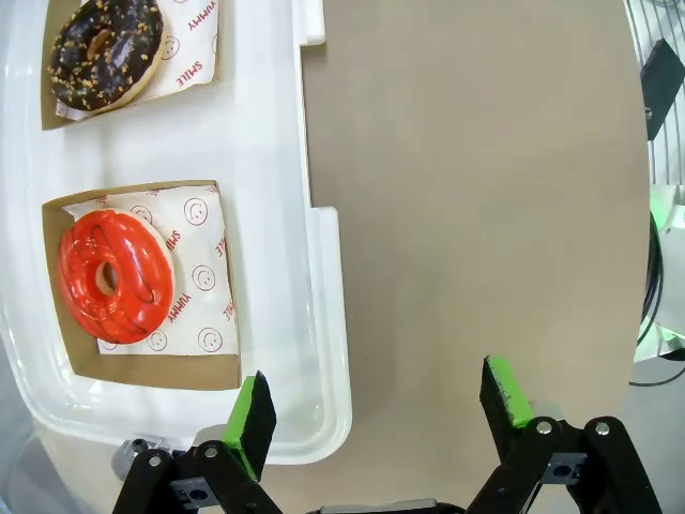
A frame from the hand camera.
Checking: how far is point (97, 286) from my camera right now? 22.4cm
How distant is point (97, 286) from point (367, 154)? 20.0cm
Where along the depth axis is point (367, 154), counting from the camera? 24.0cm
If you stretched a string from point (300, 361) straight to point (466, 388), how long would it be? 12.7cm
